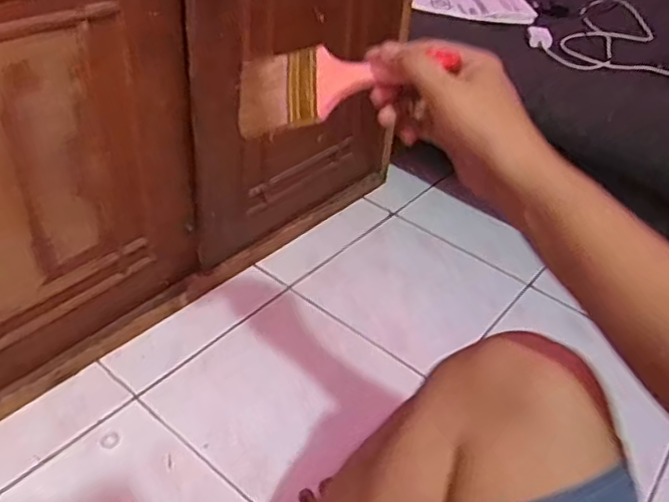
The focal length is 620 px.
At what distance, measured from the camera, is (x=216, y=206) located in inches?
38.95

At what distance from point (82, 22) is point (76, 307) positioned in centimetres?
38.6

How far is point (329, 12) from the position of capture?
0.964m

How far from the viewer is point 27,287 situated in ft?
2.613

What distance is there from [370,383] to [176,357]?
0.285 m

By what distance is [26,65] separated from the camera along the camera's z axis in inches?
26.02

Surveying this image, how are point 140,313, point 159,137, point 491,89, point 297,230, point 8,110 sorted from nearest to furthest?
point 491,89
point 8,110
point 159,137
point 140,313
point 297,230

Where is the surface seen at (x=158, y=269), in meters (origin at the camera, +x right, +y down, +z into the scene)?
(-0.263, 0.026, 0.960)

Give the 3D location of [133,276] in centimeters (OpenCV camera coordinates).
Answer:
(-29.1, 3.5, 93.1)

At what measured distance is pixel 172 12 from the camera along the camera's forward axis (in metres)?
0.764

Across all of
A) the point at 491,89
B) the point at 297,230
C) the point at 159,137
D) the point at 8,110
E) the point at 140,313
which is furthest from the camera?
the point at 297,230

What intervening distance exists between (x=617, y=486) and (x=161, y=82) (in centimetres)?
66.7

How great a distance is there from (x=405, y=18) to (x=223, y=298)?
619 millimetres

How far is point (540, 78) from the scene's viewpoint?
127.1 centimetres

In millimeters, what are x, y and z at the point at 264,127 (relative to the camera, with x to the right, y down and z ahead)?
(-55, -99, 490)

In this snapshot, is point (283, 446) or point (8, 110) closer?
point (8, 110)

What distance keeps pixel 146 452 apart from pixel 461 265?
1.959 feet

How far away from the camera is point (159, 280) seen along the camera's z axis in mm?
972

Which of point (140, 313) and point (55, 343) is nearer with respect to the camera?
point (55, 343)

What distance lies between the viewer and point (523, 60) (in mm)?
1272

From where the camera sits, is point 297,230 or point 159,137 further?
point 297,230

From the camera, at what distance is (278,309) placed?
1030mm

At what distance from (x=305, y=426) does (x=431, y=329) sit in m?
0.271
